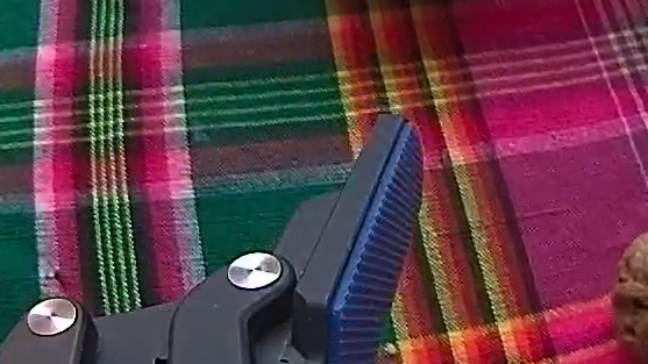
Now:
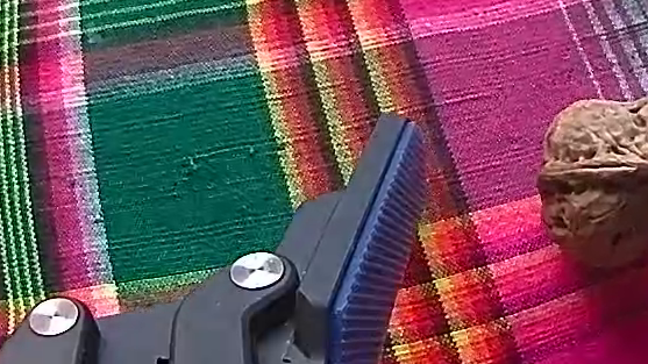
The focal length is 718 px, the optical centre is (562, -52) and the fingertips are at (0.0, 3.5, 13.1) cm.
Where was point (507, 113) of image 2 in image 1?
[577, 226]
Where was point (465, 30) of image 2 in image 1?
[544, 151]
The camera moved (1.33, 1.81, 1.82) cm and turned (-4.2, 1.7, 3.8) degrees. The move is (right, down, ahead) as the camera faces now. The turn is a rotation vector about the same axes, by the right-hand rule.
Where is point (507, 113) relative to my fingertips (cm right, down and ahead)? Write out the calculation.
Match in image 1: (577, 226)
Lens distortion: significant, but it mostly cancels in the depth
Without the rotation = (577, 226) rotated by (4.2, -1.7, -3.8) degrees = (572, 166)
Parallax in x = 572 − 507 = 65 px
Pixels from centre = 572 − 562 = 10 px
Depth = (focal length × move right − pixels from centre × move ahead) ÷ parallax = (718 × 1.33 − 10 × 1.82) ÷ 65 = (954.94 − 18.2) ÷ 65 = 936.74 ÷ 65 = 14.4 cm
Right of the camera = (x − centre x) × depth ÷ focal length = (507 − 562) × 14.4 ÷ 718 = -1.1 cm
Down from the camera = (y − centre y) × depth ÷ focal length = (113 − (-52)) × 14.4 ÷ 718 = 3.3 cm
Offset = (right, down, depth) − fingertips = (-1.1, 3.3, 14.4) − (0.0, 3.5, 13.1) = (-1.1, -0.2, 1.3) cm
Is that point where the fingertips would close? maybe
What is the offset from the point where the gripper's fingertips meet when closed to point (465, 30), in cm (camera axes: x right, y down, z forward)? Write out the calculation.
Match in image 1: (544, 151)
Lens distortion: small
Without the rotation = (544, 151) rotated by (4.2, -1.7, -3.8) degrees = (535, 97)
Parallax in x = 535 − 465 = 70 px
Pixels from centre = 535 − 562 = -27 px
Depth = (focal length × move right − pixels from centre × move ahead) ÷ parallax = (718 × 1.33 − (-27) × 1.82) ÷ 70 = (954.94 − (-49.14)) ÷ 70 = 1004.08 ÷ 70 = 14.3 cm
Right of the camera = (x − centre x) × depth ÷ focal length = (465 − 562) × 14.3 ÷ 718 = -1.9 cm
Down from the camera = (y − centre y) × depth ÷ focal length = (30 − (-52)) × 14.3 ÷ 718 = 1.6 cm
Offset = (right, down, depth) − fingertips = (-1.9, 1.6, 14.3) − (0.0, 3.5, 13.1) = (-1.9, -1.9, 1.2) cm
Is that point where the fingertips would close? no
